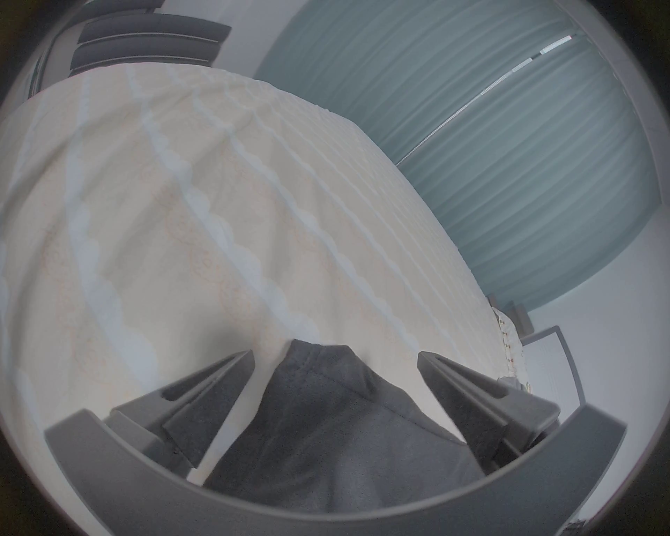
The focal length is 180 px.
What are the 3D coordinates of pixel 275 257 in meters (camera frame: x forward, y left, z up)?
(0.121, 0.041, 0.007)

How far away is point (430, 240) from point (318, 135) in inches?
15.66

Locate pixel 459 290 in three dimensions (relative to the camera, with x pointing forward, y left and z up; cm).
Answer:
(45.6, -36.3, -6.6)

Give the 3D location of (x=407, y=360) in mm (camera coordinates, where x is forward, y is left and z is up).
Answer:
(158, -72, -92)

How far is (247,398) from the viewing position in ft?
0.231

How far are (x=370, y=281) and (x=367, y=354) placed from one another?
0.074 metres

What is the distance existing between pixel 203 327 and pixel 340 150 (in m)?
0.409

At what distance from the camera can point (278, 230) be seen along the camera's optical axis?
13.5 cm

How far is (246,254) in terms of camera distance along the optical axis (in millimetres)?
108

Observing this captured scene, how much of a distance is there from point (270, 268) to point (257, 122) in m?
0.226

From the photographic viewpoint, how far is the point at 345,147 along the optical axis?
0.405m

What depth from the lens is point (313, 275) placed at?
13.6cm

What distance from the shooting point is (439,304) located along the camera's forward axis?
0.289 meters

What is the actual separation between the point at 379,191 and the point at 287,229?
0.974ft

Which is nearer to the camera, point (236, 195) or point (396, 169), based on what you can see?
point (236, 195)

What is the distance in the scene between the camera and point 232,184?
0.124m

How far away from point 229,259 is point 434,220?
2.942ft

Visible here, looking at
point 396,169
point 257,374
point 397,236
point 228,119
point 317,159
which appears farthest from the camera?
point 396,169

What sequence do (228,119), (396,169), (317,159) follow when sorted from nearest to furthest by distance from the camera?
1. (228,119)
2. (317,159)
3. (396,169)

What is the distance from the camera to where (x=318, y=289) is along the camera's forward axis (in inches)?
5.21

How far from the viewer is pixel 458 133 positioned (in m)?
0.845

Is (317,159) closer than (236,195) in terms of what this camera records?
No

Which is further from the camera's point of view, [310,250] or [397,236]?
[397,236]
